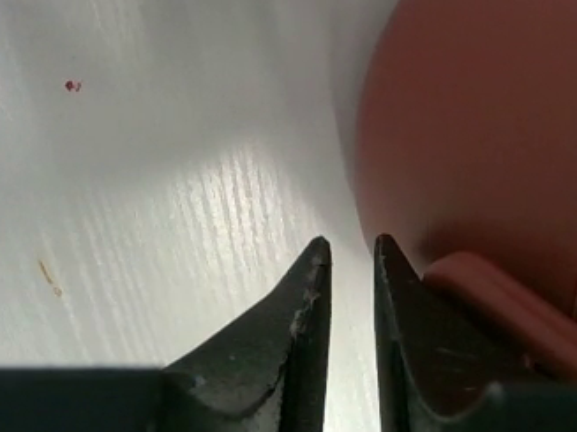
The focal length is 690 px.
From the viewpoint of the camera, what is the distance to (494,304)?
0.11 meters

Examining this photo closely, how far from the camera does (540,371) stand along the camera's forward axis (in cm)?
9.8

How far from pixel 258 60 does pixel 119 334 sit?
0.08 meters

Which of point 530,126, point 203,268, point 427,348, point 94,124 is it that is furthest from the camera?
point 203,268

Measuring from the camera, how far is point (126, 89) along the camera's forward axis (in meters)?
0.16

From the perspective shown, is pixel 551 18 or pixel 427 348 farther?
pixel 551 18

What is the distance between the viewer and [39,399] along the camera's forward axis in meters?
0.04

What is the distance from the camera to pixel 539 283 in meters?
0.11

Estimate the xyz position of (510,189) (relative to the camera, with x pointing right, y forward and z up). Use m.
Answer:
(0.037, 0.114, 0.004)

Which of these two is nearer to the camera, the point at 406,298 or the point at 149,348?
the point at 406,298

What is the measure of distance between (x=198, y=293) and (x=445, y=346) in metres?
0.11

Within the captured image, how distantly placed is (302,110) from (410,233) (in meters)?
0.05

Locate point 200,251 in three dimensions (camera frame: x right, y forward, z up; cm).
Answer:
(-2.2, 18.0, -0.9)

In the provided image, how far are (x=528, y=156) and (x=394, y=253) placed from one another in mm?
31

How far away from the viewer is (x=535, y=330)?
100 millimetres

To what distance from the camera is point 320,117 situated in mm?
178

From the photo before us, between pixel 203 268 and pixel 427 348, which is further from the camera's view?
pixel 203 268

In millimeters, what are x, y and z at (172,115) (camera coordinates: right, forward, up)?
(-27, 163, 24)

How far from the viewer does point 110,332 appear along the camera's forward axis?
179 millimetres

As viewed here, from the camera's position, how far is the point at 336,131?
0.597 feet

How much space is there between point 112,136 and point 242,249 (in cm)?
4.6

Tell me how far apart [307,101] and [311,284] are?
7.3 centimetres

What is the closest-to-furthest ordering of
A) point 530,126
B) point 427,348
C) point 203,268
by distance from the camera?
point 427,348, point 530,126, point 203,268
